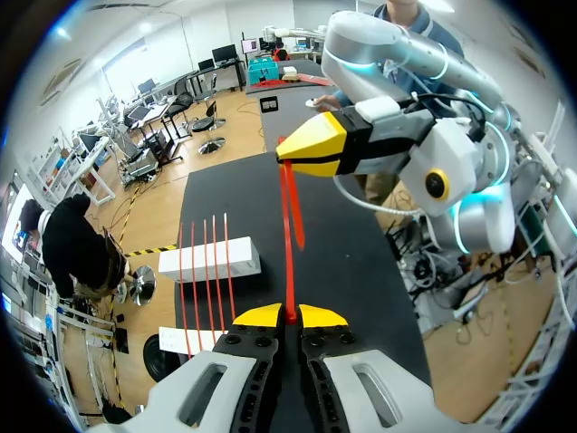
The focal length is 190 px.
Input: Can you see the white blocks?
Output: yep
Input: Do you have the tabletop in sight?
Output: yep
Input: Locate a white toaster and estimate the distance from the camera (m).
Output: not in the image
